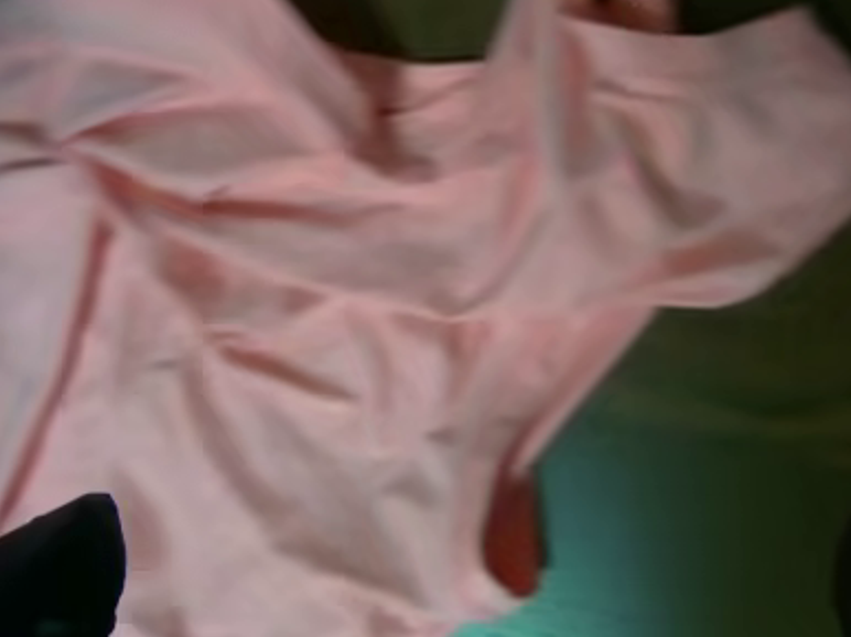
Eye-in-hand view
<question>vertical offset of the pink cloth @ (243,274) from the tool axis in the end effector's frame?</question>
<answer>70 mm down</answer>
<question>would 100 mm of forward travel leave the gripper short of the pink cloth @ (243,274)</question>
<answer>Yes</answer>
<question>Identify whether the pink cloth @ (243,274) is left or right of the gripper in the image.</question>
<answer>Left</answer>
